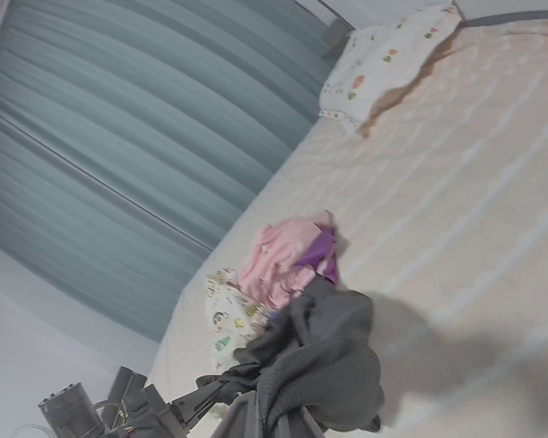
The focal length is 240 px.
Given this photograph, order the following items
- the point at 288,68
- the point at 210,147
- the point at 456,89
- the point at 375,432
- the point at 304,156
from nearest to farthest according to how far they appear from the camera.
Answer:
the point at 375,432 → the point at 456,89 → the point at 304,156 → the point at 288,68 → the point at 210,147

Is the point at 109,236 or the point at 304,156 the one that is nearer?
the point at 304,156

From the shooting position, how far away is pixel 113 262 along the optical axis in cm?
200.1

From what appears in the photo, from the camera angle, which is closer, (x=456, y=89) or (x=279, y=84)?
(x=456, y=89)

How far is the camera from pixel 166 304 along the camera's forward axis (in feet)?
7.39

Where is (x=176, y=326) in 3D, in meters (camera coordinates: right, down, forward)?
(-0.549, 0.588, 1.215)

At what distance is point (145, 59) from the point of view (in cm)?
131.2

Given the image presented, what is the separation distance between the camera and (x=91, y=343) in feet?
6.58

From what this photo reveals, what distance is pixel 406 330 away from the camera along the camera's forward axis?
0.755ft

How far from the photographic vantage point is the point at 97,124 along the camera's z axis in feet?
4.79

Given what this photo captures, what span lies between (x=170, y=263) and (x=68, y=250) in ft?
3.63

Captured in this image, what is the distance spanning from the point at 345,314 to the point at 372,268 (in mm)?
109

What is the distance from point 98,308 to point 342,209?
3.00 m

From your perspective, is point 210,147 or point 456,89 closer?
point 456,89

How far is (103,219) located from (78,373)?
182.4 cm

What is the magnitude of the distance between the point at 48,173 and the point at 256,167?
68.50 inches

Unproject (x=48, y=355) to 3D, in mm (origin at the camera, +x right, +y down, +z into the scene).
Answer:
(-2519, 1379, 1757)

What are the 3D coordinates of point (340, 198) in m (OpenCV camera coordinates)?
(0.147, -0.047, 0.541)

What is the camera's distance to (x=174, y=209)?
177.9cm

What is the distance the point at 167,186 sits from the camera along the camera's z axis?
5.564ft

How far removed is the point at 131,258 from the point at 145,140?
1.07 meters

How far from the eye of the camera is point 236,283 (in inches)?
20.01

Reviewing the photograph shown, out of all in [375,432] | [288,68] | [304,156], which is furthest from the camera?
[288,68]
